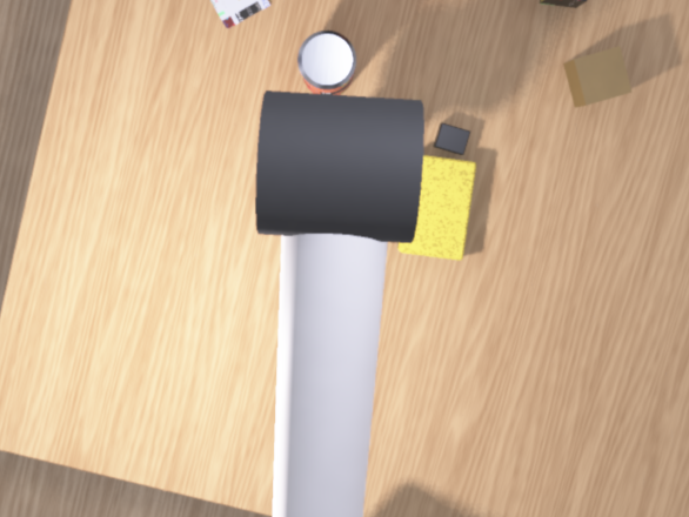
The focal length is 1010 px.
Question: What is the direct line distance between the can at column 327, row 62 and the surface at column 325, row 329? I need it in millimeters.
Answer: 518mm

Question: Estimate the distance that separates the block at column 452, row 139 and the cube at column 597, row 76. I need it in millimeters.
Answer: 155mm

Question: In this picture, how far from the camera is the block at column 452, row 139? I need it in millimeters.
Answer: 1021mm

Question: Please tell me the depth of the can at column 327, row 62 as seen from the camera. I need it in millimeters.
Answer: 902mm

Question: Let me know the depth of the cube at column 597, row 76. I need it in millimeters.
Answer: 992mm

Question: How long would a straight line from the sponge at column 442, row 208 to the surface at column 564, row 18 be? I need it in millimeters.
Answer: 234mm

